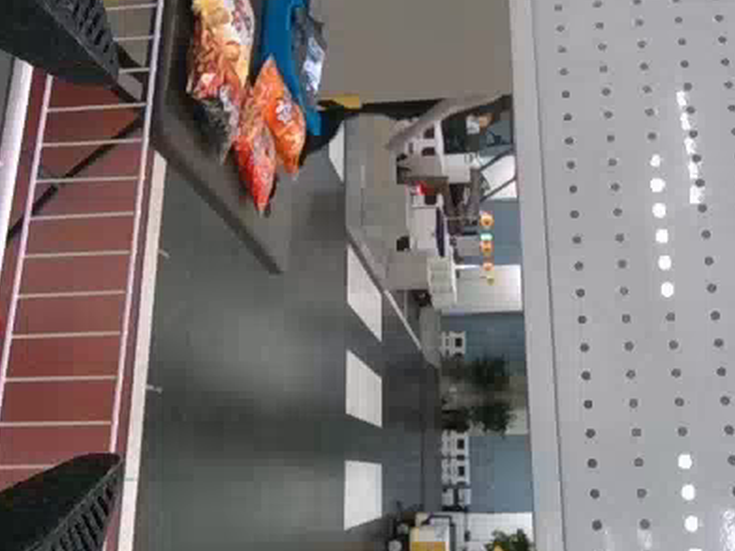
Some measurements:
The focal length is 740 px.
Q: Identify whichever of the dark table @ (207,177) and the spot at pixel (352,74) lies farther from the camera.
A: The spot at pixel (352,74)
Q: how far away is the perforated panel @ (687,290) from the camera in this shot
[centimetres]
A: 41.5 centimetres
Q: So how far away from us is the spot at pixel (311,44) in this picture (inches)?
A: 73.2 inches
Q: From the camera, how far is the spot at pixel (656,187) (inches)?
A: 17.1 inches
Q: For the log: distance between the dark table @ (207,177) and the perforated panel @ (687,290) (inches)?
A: 41.8 inches
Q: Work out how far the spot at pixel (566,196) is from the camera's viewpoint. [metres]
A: 0.441 metres
